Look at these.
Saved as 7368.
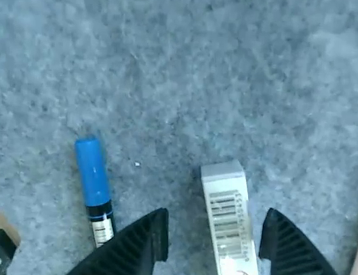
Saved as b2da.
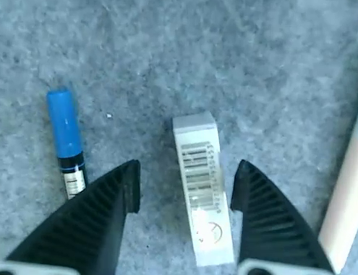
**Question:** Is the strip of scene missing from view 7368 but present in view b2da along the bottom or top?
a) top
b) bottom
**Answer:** b

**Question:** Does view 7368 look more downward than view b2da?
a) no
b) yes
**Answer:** a

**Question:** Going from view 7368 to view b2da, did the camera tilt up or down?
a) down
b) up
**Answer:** a

